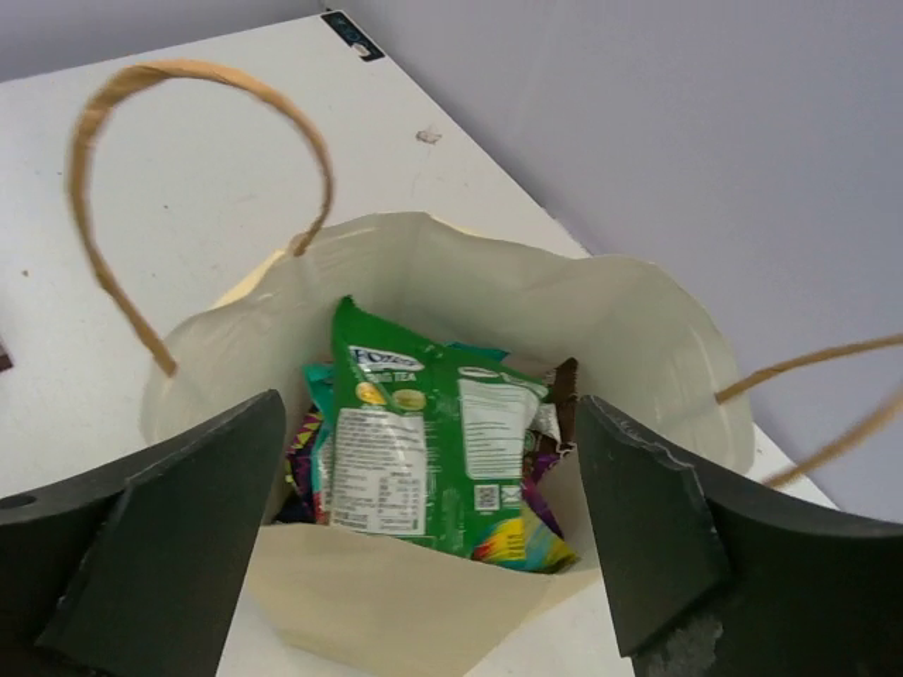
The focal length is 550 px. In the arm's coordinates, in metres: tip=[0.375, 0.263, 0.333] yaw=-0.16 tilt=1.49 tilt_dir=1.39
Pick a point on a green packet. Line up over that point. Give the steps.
Green packet: at (433, 416)
Where the gripper would land: (377, 536)
Offset right in the image ≈ 0.023 m
Offset up in the image ≈ 0.058 m
Image right, in the arm's axes = (cos(yaw), sin(yaw)) = (cos(-0.16), sin(-0.16)) = (0.987, -0.159)
Image up, in the arm's axes = (-sin(yaw), cos(yaw)) = (0.159, 0.987)
Move = offset right * image right + offset up * image up = 0.023 * (0.987, -0.159) + 0.058 * (0.159, 0.987) = (0.032, 0.054) m
New position = tip + move = (0.375, 0.263) + (0.032, 0.054) = (0.407, 0.317) m
Length of the move = sqrt(0.032^2 + 0.054^2) = 0.063 m
Lined up to begin with (within 0.02 m)? 0.063 >= 0.02, so no
